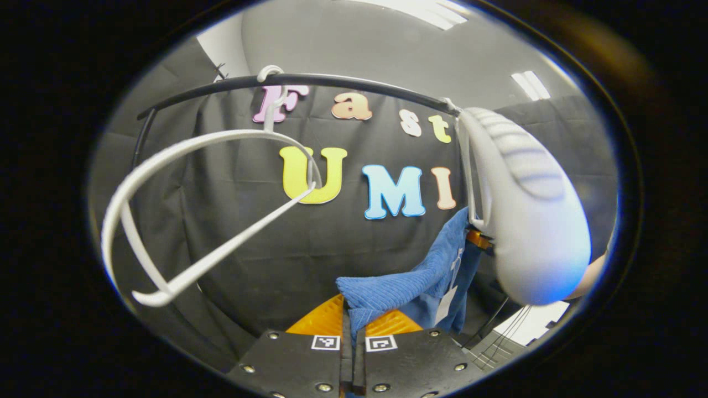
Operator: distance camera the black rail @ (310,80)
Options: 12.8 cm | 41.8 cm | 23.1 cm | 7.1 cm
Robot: 12.8 cm
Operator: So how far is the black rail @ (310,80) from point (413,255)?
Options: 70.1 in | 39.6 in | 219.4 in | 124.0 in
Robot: 39.6 in
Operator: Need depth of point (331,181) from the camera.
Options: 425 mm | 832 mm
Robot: 832 mm
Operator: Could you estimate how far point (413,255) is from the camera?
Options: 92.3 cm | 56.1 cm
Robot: 92.3 cm
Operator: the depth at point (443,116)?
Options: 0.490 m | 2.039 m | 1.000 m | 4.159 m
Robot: 1.000 m
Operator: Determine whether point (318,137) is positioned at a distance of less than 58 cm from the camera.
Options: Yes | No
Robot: No
